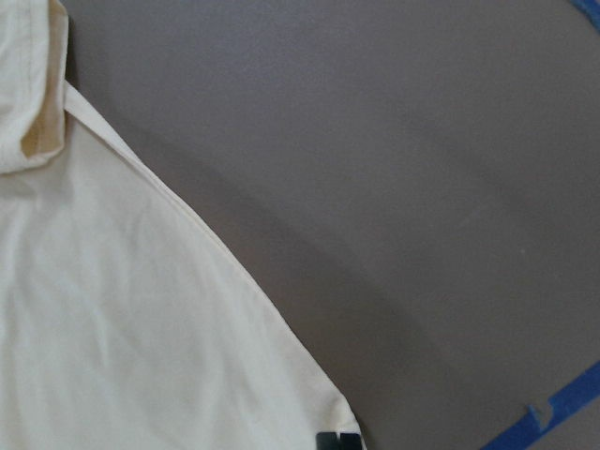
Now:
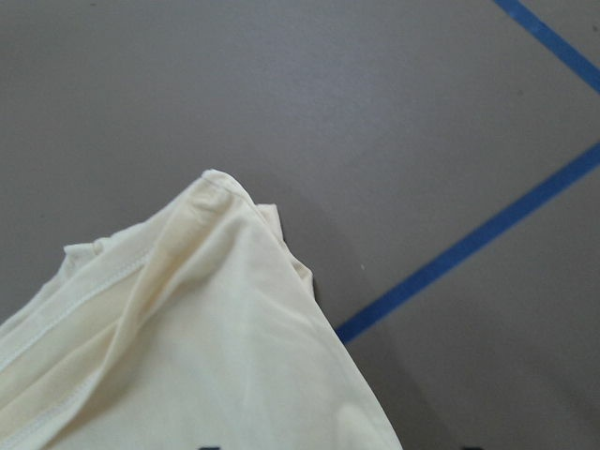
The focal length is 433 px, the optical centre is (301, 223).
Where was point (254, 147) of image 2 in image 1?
out of view
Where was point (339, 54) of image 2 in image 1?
out of view
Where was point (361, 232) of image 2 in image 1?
out of view
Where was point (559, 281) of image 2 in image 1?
out of view
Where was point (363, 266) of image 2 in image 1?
out of view
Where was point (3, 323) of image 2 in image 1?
out of view
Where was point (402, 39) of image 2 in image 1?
out of view
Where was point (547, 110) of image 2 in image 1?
out of view
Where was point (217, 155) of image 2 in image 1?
out of view
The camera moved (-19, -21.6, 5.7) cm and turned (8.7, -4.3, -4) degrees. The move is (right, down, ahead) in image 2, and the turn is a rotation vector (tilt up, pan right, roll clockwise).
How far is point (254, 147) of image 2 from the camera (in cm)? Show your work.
In image 1: out of view, so can't triangulate
Depth by eye ≈ 27.7 cm
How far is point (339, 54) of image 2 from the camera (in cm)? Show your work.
In image 1: out of view, so can't triangulate
Depth by eye ≈ 27.8 cm
